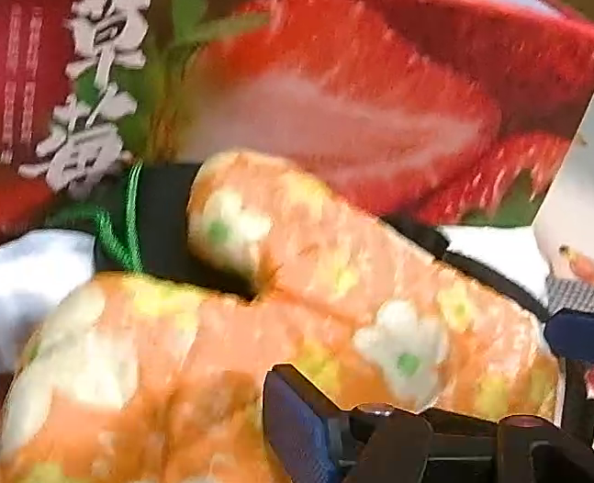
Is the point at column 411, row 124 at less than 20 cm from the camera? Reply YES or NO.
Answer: NO.
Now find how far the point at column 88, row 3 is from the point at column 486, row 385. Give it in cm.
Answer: 16.9 cm.
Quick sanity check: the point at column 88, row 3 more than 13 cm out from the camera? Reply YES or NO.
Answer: YES.
